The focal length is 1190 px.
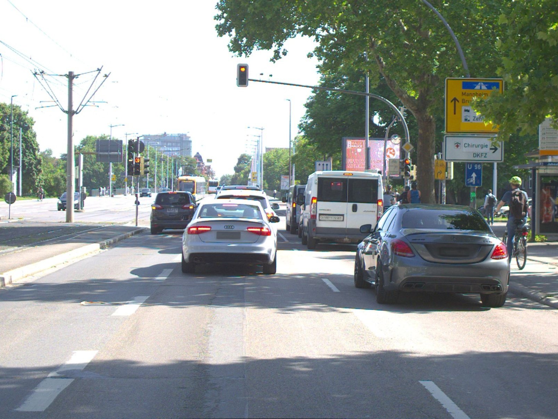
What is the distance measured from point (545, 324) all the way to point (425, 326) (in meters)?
1.76

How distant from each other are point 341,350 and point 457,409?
10.5 ft

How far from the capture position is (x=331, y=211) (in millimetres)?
33066

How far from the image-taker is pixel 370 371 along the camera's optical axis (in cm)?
1046

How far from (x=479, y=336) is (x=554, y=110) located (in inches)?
363

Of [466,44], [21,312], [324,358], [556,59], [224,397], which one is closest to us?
[224,397]

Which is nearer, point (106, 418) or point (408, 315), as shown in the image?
point (106, 418)

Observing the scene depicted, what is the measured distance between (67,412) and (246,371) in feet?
7.71

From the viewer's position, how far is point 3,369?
10.3 meters

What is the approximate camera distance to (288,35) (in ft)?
138

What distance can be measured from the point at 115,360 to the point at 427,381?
2852 millimetres

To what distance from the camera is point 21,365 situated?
10555 millimetres

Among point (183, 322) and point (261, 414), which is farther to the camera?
point (183, 322)

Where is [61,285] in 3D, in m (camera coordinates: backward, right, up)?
(-20.05, -3.66, -1.27)

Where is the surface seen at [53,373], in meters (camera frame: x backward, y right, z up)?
(-10.10, -1.91, -1.38)

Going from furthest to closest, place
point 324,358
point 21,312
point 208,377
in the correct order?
point 21,312
point 324,358
point 208,377

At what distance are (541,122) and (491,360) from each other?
11005mm

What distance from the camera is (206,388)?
9.29 m

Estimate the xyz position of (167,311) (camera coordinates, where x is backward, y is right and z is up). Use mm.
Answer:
(-15083, -1410, -1279)

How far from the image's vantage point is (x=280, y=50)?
42.2m

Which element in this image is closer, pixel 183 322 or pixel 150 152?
pixel 183 322

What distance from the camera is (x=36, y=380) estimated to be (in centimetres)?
970

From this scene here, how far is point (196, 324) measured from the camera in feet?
45.2
